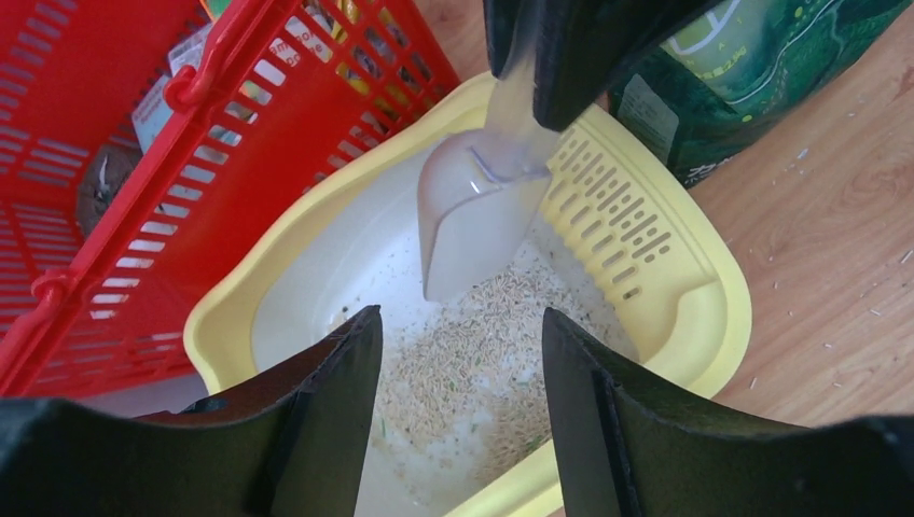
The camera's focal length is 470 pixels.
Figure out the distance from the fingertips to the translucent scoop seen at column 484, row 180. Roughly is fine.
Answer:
2 in
